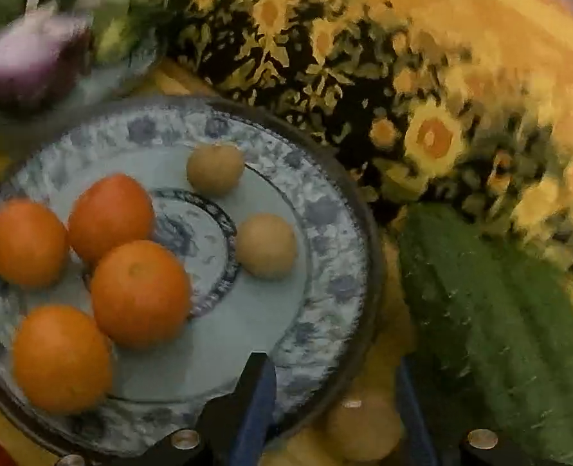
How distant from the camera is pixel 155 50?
0.232 metres

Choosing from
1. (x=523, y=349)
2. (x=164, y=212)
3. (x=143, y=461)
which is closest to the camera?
(x=143, y=461)

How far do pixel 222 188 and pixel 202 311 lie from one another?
0.179ft

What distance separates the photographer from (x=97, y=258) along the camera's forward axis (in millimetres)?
128

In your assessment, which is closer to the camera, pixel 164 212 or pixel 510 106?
pixel 510 106

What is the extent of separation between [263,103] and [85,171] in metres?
0.105

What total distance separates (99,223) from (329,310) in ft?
0.295

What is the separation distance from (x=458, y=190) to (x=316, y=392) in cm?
10.4

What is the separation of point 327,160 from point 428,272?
84 mm

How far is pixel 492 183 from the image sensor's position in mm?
147

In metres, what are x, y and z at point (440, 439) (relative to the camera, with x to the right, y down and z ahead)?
(0.032, 0.044, 0.071)

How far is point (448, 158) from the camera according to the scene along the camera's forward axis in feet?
0.514

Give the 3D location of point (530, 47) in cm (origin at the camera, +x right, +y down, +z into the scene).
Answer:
(8.6, -7.0, 11.3)

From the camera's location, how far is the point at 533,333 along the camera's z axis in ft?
0.342

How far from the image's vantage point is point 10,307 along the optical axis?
0.123 metres

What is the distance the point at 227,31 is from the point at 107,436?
0.705 ft

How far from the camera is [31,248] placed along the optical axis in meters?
0.116

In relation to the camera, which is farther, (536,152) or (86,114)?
(86,114)

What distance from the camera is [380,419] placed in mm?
110

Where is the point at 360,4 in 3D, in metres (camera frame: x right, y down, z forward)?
(0.029, -0.103, 0.154)

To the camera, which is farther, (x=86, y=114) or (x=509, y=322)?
(x=86, y=114)

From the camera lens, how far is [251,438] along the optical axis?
0.269 feet

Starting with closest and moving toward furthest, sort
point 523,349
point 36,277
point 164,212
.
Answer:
point 523,349 < point 36,277 < point 164,212
